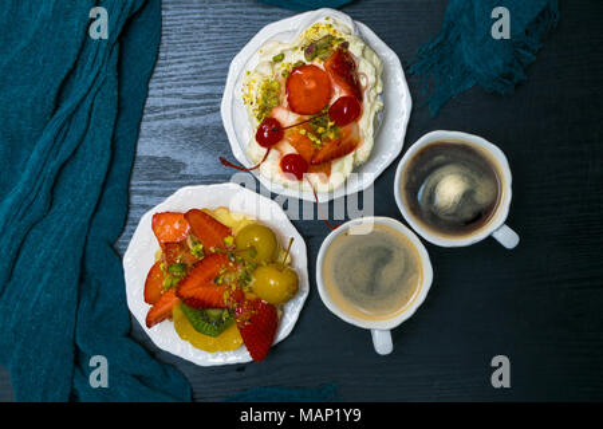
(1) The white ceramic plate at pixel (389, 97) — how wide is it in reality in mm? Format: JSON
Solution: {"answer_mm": 149}
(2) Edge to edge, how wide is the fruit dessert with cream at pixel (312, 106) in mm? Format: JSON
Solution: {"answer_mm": 104}
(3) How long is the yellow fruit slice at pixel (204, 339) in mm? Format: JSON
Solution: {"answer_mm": 54}
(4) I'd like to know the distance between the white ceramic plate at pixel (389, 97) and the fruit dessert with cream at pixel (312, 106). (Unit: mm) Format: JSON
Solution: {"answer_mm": 74}
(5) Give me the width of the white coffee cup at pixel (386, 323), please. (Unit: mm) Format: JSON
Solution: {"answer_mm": 86}
